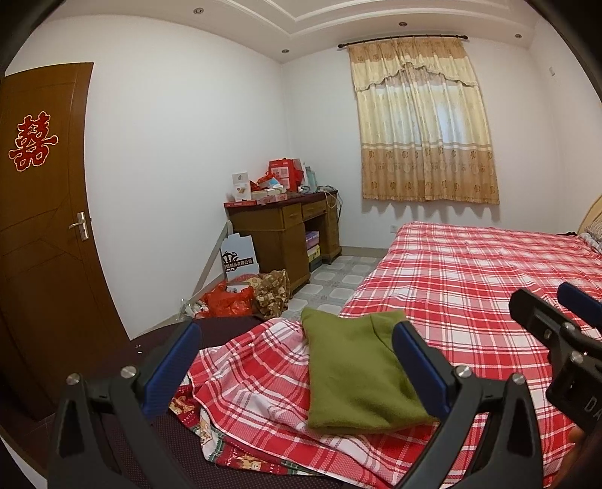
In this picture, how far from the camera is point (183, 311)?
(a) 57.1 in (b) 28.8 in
(a) 57.1 in
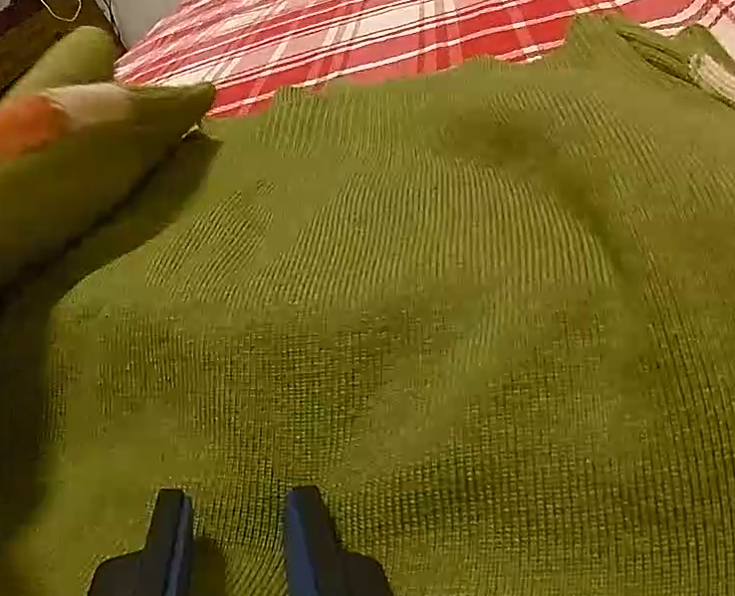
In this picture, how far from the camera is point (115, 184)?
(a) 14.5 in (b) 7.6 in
(b) 7.6 in
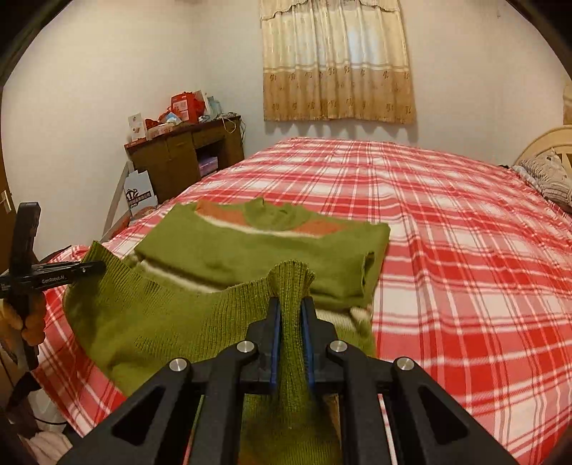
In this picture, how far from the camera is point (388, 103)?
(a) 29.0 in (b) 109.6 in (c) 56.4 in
(c) 56.4 in
